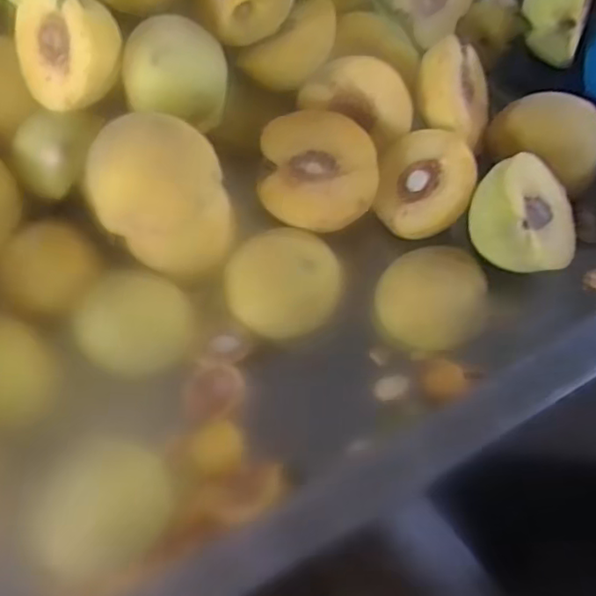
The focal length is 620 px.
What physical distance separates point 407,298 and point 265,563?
0.155m

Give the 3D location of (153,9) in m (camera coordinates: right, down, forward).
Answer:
(-0.085, -0.170, 0.366)

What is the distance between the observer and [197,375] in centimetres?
33.8

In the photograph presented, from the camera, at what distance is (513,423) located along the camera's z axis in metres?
0.281

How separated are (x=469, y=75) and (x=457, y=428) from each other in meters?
0.230

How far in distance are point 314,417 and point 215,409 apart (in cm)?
5.8

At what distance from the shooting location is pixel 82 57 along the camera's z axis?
1.091ft

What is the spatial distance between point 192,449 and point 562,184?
26.1 centimetres

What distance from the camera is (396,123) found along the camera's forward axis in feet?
1.236

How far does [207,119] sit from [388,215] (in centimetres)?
12.2

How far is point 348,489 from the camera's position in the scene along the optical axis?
0.280 metres

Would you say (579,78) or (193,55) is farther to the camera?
(579,78)

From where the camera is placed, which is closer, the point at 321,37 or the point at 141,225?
the point at 141,225

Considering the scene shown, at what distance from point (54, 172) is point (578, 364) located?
0.989ft

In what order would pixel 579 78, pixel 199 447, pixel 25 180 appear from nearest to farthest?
1. pixel 199 447
2. pixel 25 180
3. pixel 579 78

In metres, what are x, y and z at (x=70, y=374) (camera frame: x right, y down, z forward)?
(-0.125, 0.042, 0.342)

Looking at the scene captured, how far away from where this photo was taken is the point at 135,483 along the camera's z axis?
313 mm

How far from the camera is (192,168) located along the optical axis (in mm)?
325

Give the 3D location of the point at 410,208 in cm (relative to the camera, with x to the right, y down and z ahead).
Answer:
(6.5, -5.2, 36.1)

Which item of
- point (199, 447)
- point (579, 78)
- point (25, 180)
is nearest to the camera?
point (199, 447)

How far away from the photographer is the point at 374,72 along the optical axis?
366 mm

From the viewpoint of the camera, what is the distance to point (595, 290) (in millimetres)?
364
